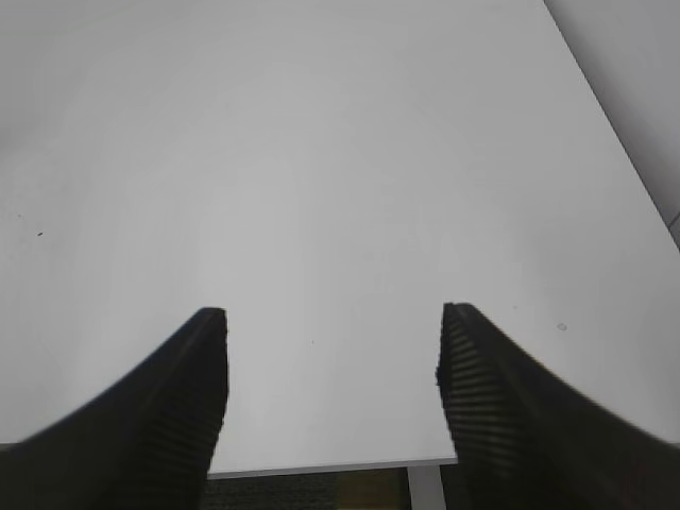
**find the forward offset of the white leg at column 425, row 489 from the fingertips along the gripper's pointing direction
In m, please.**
Approx. 0.181 metres

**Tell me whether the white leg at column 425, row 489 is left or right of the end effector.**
Right

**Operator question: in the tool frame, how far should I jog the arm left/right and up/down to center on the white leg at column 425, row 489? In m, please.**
Right 0.069 metres / down 0.267 metres

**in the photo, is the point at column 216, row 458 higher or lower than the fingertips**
Lower

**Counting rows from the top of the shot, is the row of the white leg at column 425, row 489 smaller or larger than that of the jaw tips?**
Larger

